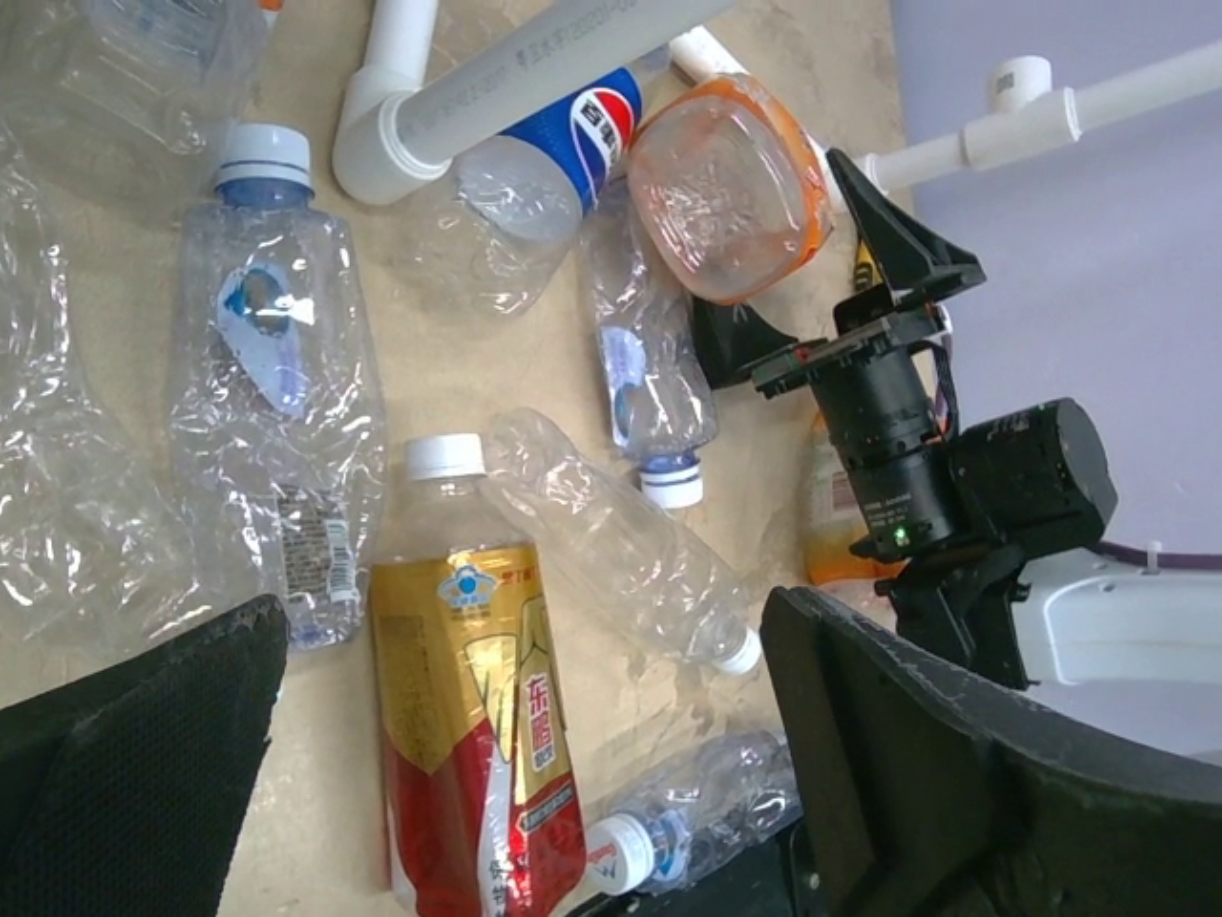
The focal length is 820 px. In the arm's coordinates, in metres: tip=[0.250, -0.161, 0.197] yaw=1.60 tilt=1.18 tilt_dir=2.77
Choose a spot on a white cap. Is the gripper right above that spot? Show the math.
White cap: pixel (443, 457)
Where the gripper would land: (177, 602)
Gap right in the picture ≈ 0.077 m
Gap up in the picture ≈ 0.055 m
Picture right, in the arm's axes = (cos(yaw), sin(yaw)) = (cos(1.60), sin(1.60)) = (-0.029, 1.000)
Picture up, in the arm's axes = (-sin(yaw), cos(yaw)) = (-1.000, -0.029)
Move = gap right * picture right + gap up * picture up = 0.077 * (-0.029, 1.000) + 0.055 * (-1.000, -0.029) = (-0.057, 0.075) m
Goal = tip + move = (0.250, -0.161) + (-0.057, 0.075) = (0.193, -0.086) m
Length of the move = sqrt((-0.057)^2 + 0.075^2) = 0.094 m
Lined up (within 0.02 m)? 0.094 >= 0.02, so no
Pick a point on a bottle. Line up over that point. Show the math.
Bottle: pixel (489, 854)
Where the gripper would land: (177, 602)
Gap right in the picture ≈ 0.093 m
Gap up in the picture ≈ -0.087 m
Picture right, in the arm's axes = (cos(yaw), sin(yaw)) = (cos(1.60), sin(1.60)) = (-0.029, 1.000)
Picture up, in the arm's axes = (-sin(yaw), cos(yaw)) = (-1.000, -0.029)
Move = gap right * picture right + gap up * picture up = 0.093 * (-0.029, 1.000) + (-0.087) * (-1.000, -0.029) = (0.084, 0.096) m
Goal = tip + move = (0.250, -0.161) + (0.084, 0.096) = (0.334, -0.065) m
Length of the move = sqrt(0.084^2 + 0.096^2) = 0.128 m
Already lined up (within 0.02 m)? 0.128 >= 0.02, so no
